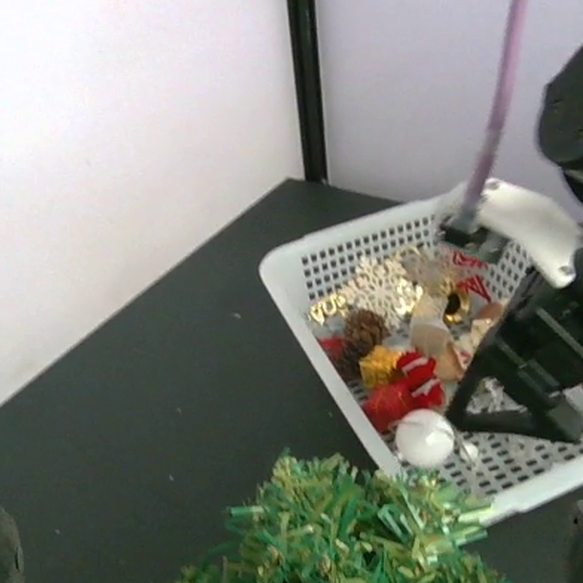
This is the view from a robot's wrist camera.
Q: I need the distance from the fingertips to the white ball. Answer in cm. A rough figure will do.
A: approximately 40 centimeters
